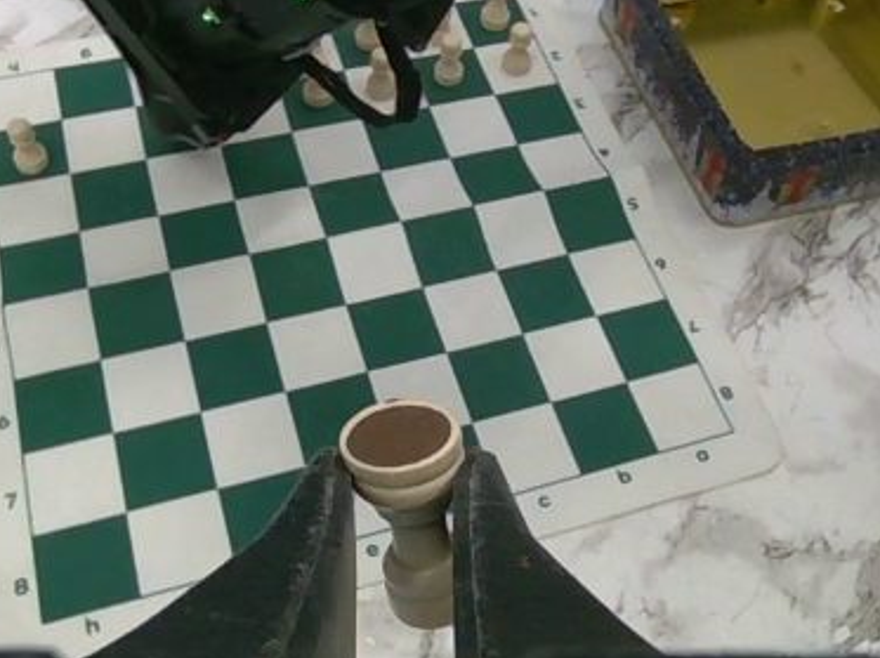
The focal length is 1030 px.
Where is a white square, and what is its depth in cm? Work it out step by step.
Position in the image: (50, 326)
Opposite edges: (7, 342), (93, 326)
Apparent span = √((93 − 7)² + (342 − 326)²) = 87 px
Real span ≈ 3.7 cm
Distance = focal length × real span ÷ apparent span = 1030 × 3.7 ÷ 87 = 43.8 cm
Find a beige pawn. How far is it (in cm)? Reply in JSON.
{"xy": [397, 439], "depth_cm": 13.9}
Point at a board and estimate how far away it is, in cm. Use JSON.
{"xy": [322, 267], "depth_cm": 48.4}
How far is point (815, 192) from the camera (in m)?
0.516
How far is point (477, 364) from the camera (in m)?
0.463
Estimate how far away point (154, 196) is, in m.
0.498
